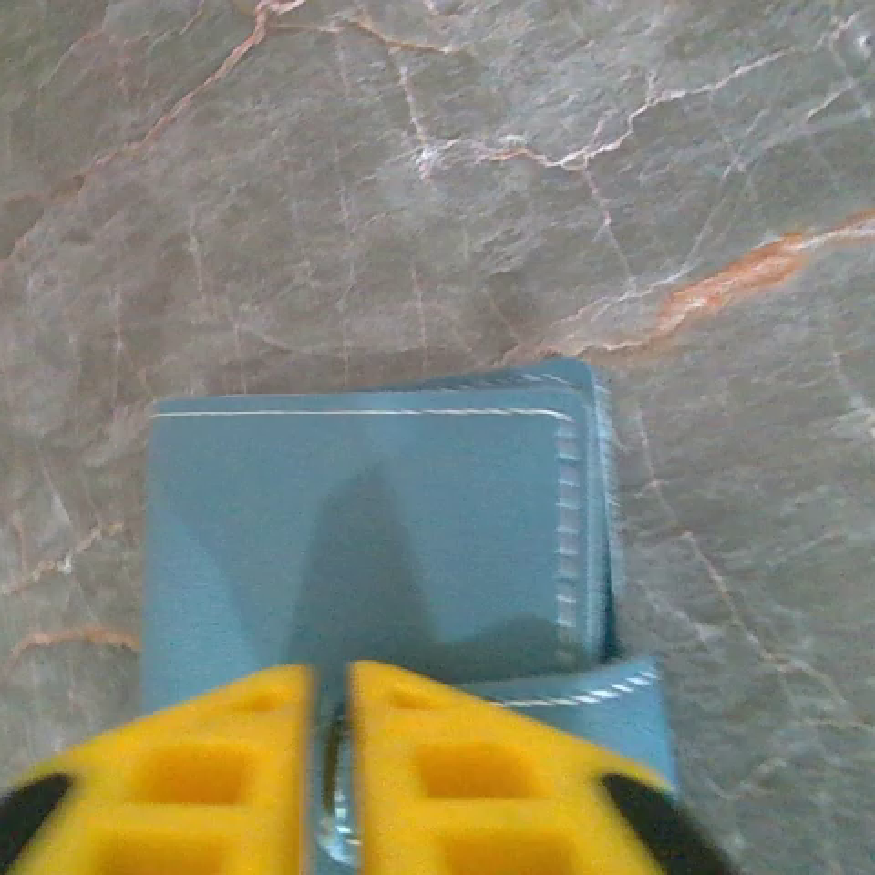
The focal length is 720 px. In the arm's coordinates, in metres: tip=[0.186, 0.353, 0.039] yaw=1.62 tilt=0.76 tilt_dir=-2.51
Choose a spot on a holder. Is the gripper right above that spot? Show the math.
Holder: at (365, 529)
Going straight down, the gripper lands at: (350, 694)
Offset right in the image: about 0.002 m
Offset up in the image: about 0.022 m
Image right, in the arm's axes = (cos(yaw), sin(yaw)) = (cos(1.62), sin(1.62)) = (-0.049, 0.999)
Image up, in the arm's axes = (-sin(yaw), cos(yaw)) = (-0.999, -0.049)
Move = offset right * image right + offset up * image up = 0.002 * (-0.049, 0.999) + 0.022 * (-0.999, -0.049) = (-0.022, 0.001) m
New position = tip + move = (0.186, 0.353) + (-0.022, 0.001) = (0.164, 0.354) m
Length of the move = sqrt((-0.022)^2 + 0.001^2) = 0.022 m
Lined up (within 0.02 m)? 0.022 >= 0.02, so no
